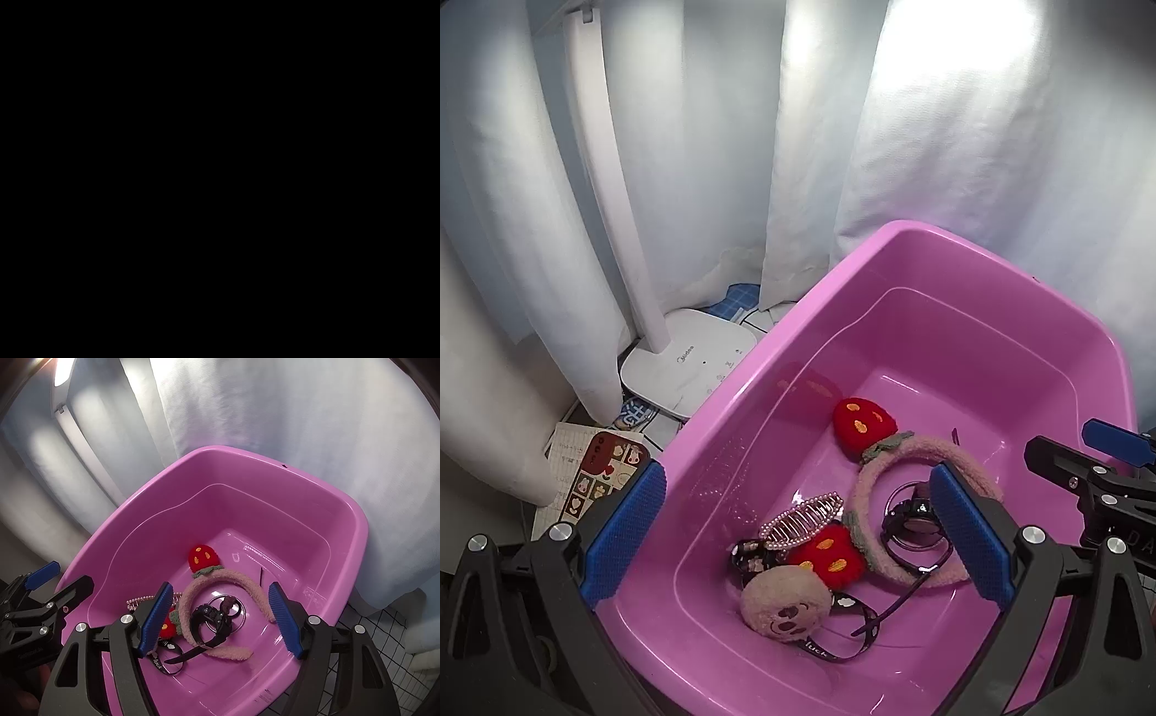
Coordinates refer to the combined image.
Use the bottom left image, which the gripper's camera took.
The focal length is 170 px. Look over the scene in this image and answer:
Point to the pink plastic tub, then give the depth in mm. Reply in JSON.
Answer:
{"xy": [275, 496], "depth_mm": 205}

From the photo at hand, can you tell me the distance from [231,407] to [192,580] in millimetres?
294

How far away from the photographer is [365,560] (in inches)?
6.07

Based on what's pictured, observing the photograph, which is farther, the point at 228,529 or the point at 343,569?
the point at 228,529

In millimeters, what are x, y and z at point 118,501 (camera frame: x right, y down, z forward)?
(-252, -108, 353)

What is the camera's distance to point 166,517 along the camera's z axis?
0.251 m

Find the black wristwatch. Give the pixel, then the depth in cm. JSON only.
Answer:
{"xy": [213, 619], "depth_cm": 23.3}

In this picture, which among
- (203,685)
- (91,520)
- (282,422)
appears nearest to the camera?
(282,422)

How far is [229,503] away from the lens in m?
0.290

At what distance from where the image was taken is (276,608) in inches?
3.94

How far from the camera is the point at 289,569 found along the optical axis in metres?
0.289

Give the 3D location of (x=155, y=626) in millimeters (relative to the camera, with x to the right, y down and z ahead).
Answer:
(-35, 43, 79)

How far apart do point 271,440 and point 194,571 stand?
244 mm

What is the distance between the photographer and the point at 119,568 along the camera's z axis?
22.4 centimetres

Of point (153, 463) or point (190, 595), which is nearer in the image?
point (190, 595)

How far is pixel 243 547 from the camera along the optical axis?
334 mm

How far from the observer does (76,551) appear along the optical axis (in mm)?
344

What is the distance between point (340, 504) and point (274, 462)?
91mm
